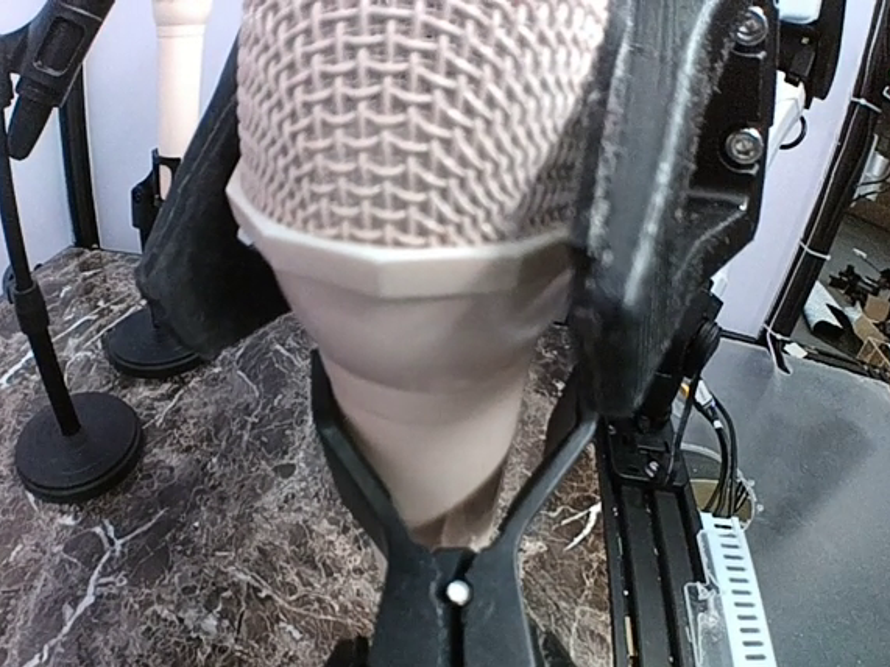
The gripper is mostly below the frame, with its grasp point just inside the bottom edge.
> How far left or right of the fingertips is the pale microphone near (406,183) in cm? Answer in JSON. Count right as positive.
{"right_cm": -0.5}
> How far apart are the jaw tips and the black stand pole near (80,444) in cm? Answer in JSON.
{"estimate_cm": 36.5}
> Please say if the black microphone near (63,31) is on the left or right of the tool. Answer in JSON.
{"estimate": "left"}
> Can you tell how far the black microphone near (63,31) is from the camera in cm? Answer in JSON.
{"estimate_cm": 18.9}
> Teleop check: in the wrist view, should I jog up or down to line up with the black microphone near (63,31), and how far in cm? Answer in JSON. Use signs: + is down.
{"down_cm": -17.3}
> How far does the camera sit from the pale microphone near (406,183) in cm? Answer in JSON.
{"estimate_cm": 4.5}
